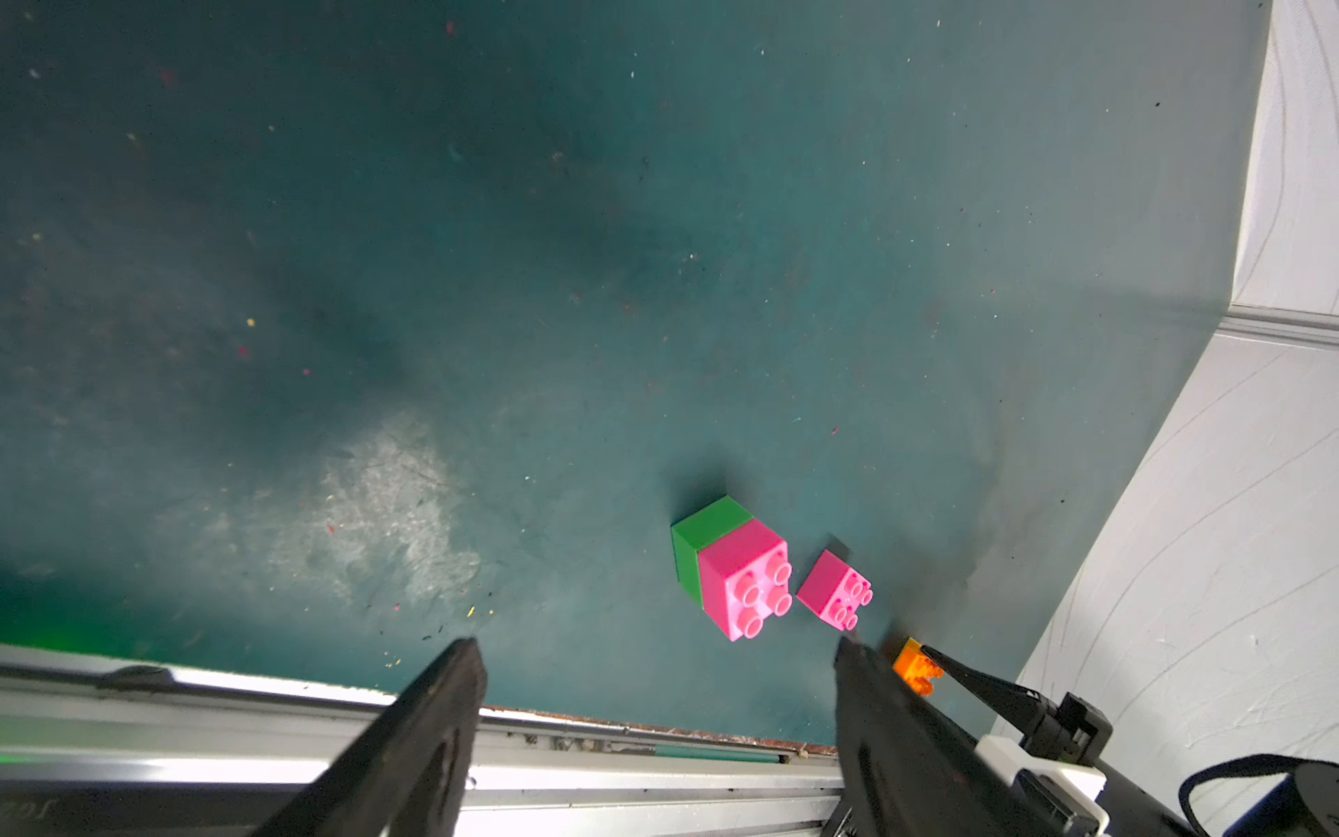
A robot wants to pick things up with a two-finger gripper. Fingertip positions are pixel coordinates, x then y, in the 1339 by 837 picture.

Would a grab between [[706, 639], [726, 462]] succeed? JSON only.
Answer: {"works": true}

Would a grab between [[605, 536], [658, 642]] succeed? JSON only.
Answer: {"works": false, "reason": "misses"}

